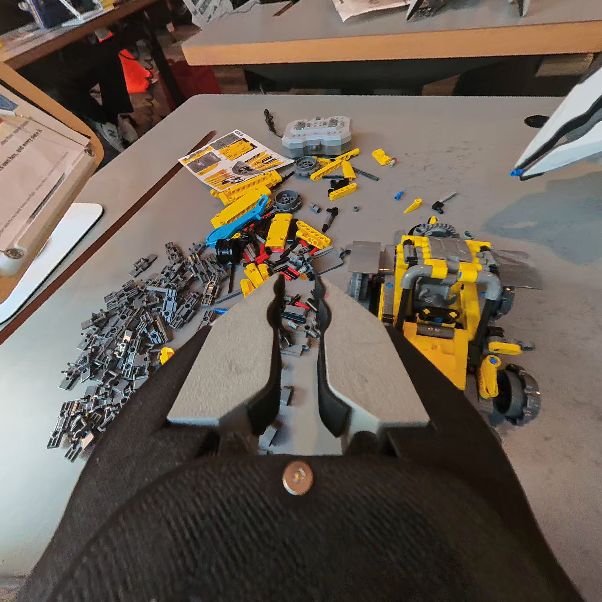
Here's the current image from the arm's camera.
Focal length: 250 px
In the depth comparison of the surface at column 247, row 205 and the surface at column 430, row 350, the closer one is the surface at column 430, row 350.
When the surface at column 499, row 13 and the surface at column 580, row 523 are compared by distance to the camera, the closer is the surface at column 580, row 523.
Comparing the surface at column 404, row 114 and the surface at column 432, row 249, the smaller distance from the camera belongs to the surface at column 432, row 249.
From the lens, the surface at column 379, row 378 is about 2.9in away.
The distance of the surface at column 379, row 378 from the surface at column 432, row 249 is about 4.9in.
